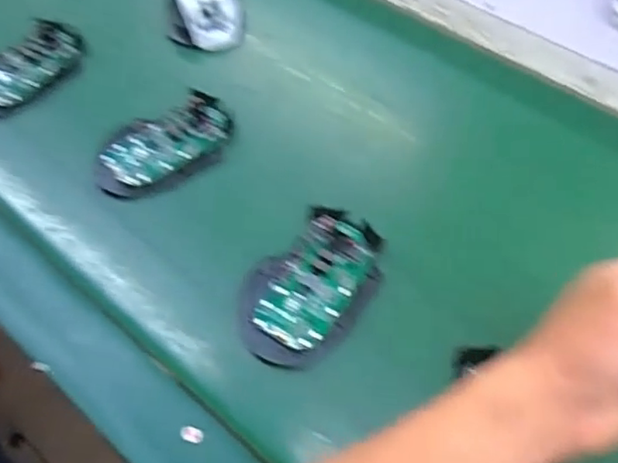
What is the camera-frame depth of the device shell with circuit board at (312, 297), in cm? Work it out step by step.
Edge pixels: (371, 225), (251, 353)
Actual span across the line of sight ≈ 11.7 cm
Span in pixels = sqrt((371 - 251)^2 + (353 - 225)^2) = 175 px
Focal length ≈ 600 px
Depth = focal length * actual span / span in pixels = 600 * 11.7 / 175 = 40.1 cm
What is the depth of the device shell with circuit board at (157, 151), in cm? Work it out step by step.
Edge pixels: (97, 184), (230, 113)
Actual span across the line of sight ≈ 12.0 cm
Span in pixels = sqrt((230 - 97)^2 + (184 - 113)^2) = 151 px
Depth = focal length * actual span / span in pixels = 600 * 12.0 / 151 = 47.7 cm
